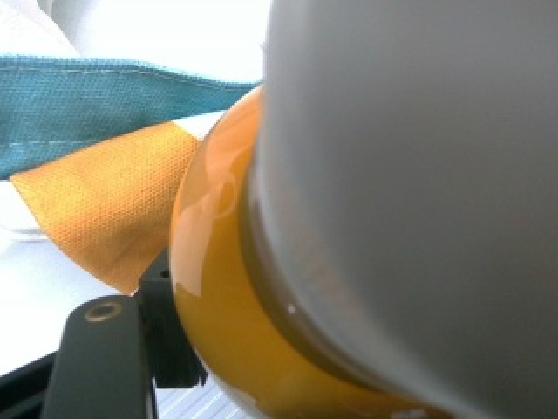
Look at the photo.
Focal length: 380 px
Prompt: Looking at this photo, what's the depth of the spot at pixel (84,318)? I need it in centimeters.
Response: 7.8 cm from the camera.

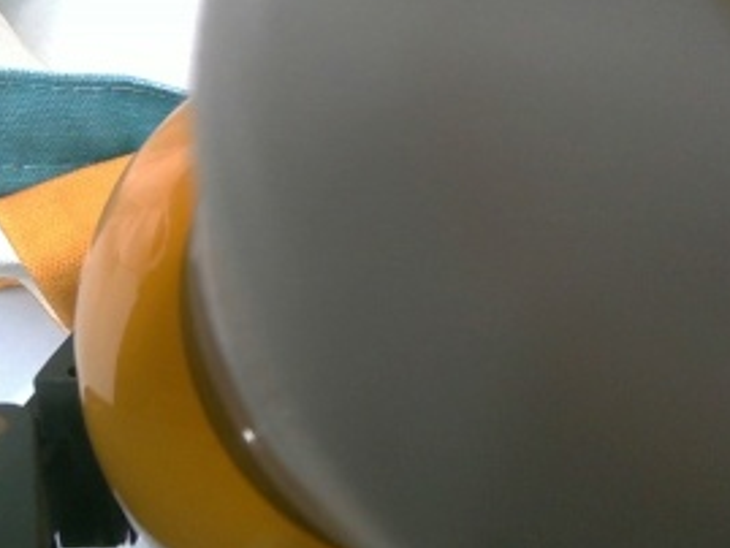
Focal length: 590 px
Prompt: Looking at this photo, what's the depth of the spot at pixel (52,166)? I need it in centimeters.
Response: 12.6 cm from the camera.

